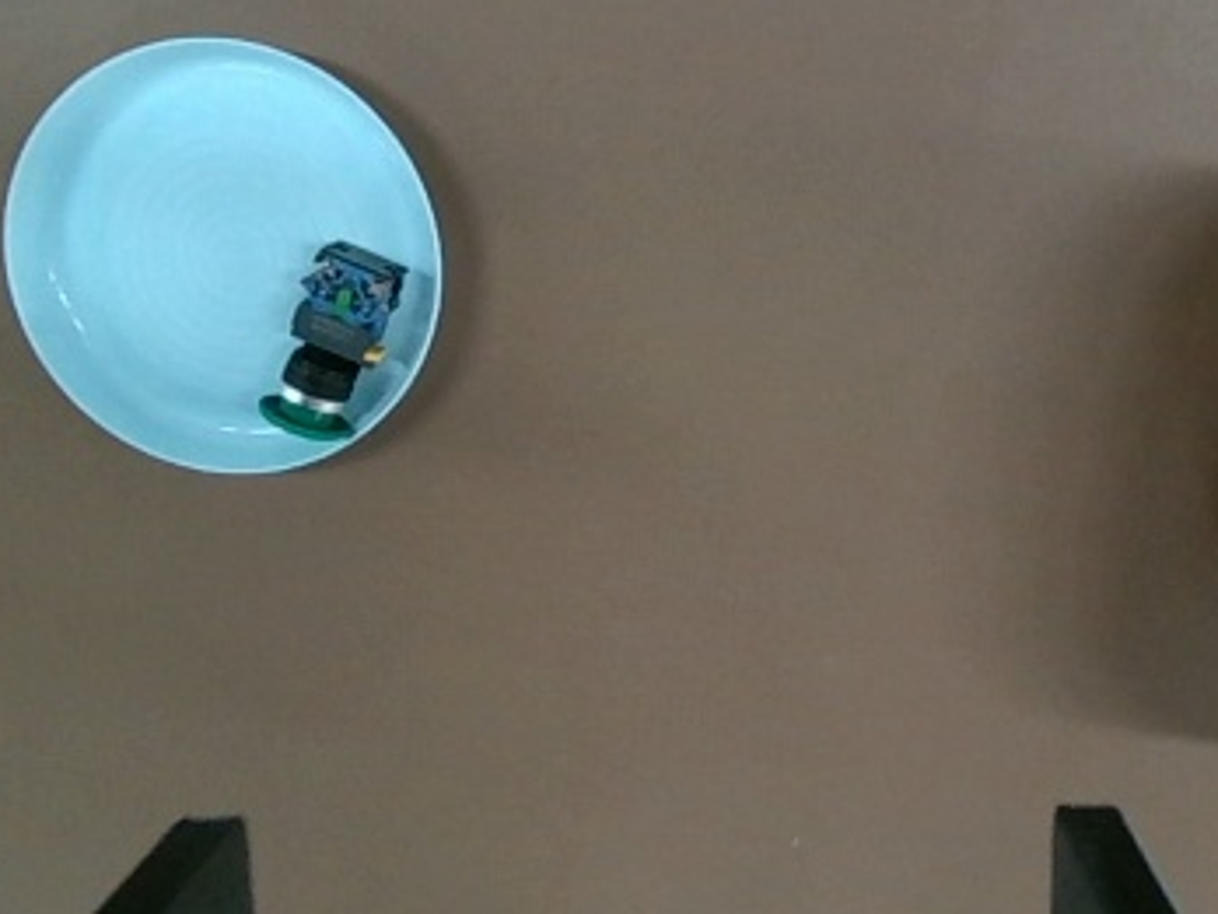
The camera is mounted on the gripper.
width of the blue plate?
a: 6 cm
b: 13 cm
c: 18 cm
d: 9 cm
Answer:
c
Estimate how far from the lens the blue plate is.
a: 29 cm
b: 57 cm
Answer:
b
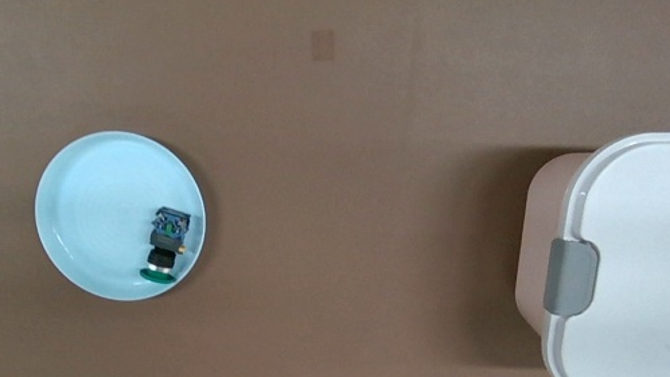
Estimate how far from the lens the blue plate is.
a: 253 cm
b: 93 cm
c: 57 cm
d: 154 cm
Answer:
c
